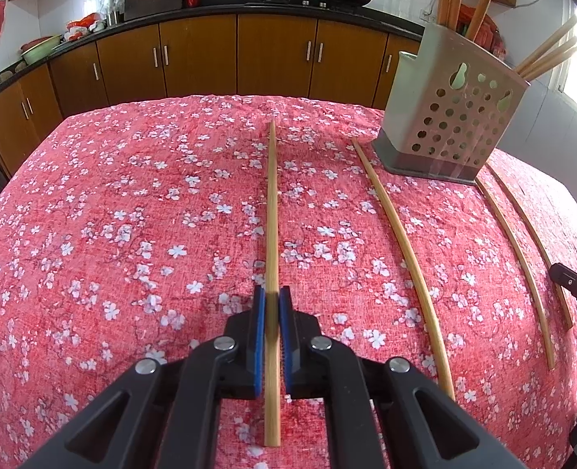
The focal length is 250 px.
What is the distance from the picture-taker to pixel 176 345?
10.9cm

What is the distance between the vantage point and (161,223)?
0.506 ft

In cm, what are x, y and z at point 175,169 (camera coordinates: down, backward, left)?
(-5.4, -19.1, 9.3)

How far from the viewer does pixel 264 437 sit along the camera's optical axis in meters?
0.087

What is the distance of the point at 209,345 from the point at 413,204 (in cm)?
19.0

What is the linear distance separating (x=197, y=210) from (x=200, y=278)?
0.172 ft

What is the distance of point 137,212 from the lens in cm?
15.7

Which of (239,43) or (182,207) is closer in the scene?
(182,207)

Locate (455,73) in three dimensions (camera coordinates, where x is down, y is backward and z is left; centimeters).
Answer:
(-12.3, -13.5, -13.2)

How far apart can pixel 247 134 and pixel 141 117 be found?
14.7 cm

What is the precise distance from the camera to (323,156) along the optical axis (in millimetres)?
221

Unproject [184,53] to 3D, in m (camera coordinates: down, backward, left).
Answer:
(-0.889, -0.928, 0.490)

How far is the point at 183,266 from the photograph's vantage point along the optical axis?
13.7 cm

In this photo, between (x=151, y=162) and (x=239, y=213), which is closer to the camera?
(x=239, y=213)

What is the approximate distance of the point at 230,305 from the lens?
0.127 m

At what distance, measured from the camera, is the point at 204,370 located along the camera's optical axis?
61 millimetres

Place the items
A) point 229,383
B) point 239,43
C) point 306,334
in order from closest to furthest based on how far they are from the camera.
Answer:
point 229,383
point 306,334
point 239,43

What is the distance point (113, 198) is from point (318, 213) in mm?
159

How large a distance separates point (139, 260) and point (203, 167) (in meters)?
0.095

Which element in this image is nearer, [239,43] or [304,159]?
[304,159]

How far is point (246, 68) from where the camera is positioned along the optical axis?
3.460ft

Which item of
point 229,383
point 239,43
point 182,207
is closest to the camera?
point 229,383

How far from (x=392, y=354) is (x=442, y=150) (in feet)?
0.619
